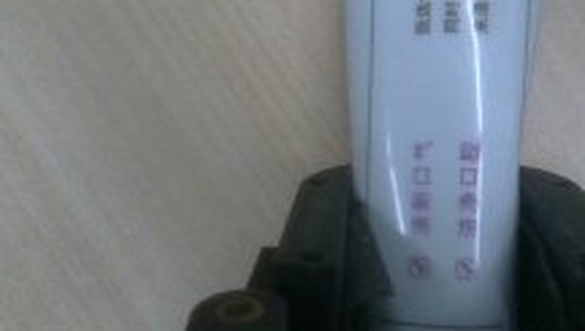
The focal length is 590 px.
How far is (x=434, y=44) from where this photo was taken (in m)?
0.07

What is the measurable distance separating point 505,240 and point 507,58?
0.078ft

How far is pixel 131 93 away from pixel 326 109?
0.04m

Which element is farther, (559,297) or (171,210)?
(171,210)

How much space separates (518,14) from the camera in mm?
73

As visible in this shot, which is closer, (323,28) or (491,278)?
(491,278)

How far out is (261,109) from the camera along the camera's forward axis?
11.8cm

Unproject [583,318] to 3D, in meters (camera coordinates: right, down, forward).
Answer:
(0.034, 0.018, 0.064)

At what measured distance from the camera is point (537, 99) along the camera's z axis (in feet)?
0.36

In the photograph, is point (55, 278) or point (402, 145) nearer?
point (402, 145)

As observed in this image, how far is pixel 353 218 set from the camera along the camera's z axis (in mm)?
80

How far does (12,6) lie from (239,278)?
0.07 m

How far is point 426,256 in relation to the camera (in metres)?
0.07

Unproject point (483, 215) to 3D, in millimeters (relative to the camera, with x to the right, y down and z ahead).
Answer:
(25, 6, 73)

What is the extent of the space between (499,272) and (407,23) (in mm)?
35

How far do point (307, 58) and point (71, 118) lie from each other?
48mm

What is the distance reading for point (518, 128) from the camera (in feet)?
0.24

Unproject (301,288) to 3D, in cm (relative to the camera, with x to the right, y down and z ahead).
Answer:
(0.1, 1.4, 6.8)

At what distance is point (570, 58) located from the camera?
0.11 meters

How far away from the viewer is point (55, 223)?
124mm
